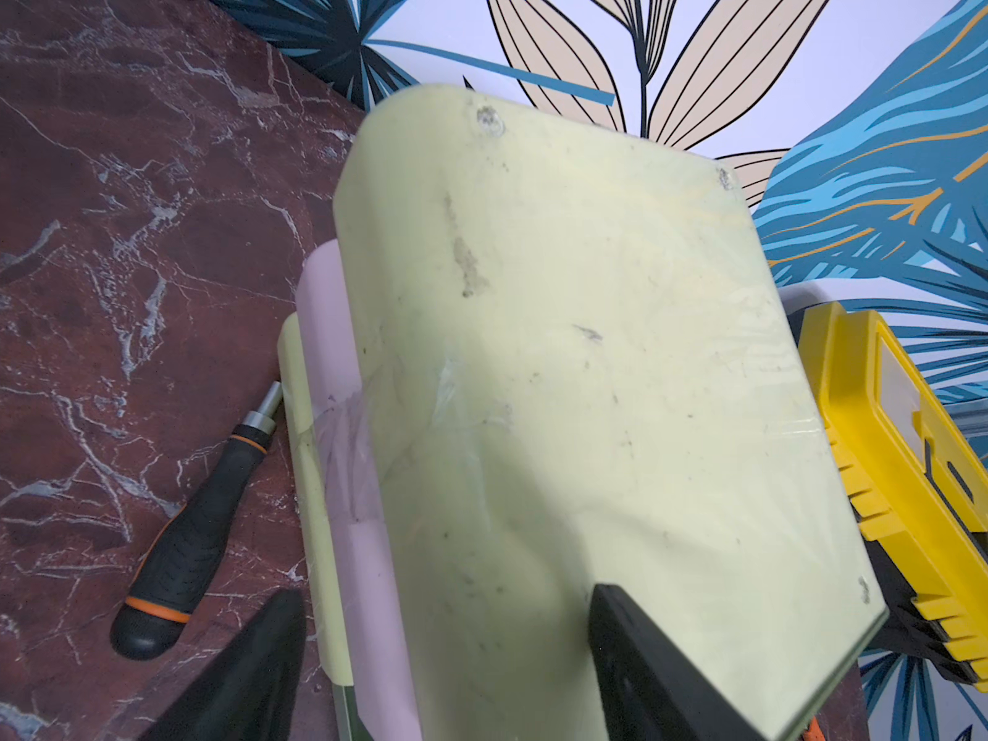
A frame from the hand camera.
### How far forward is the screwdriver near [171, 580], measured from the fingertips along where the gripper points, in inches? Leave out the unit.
3.3

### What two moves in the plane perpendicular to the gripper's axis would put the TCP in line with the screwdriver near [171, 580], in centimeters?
left by 14.2, down by 10.1

